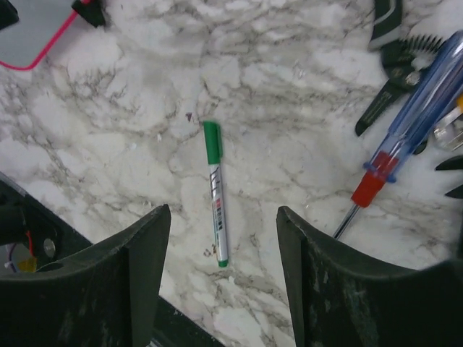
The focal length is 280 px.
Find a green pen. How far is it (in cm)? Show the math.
Position in the image: (215, 195)
Opposite edges: (211, 121), (224, 267)
Span in pixels = sqrt((224 - 211)**2 + (267 - 121)**2) = 147 px
Real span ~ 14.0 cm
Depth = focal length * real span / span in pixels = 280 * 14.0 / 147 = 26.7 cm
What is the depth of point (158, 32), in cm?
29.3
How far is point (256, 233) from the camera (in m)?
0.262
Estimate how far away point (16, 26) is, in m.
0.327
